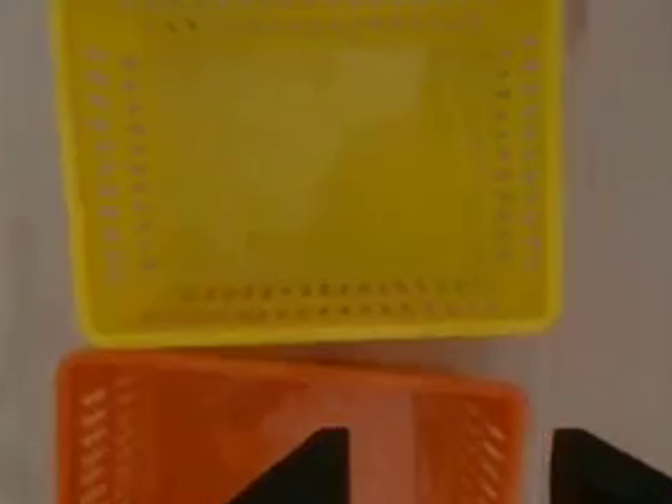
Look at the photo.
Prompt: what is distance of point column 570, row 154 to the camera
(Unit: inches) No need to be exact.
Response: 12 in

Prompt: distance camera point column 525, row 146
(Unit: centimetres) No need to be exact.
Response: 26 cm

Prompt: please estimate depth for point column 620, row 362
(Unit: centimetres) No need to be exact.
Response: 31 cm

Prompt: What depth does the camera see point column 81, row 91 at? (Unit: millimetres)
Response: 259 mm

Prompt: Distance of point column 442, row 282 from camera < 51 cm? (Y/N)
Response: Y

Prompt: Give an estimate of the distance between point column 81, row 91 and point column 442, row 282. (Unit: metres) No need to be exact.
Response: 0.14 m

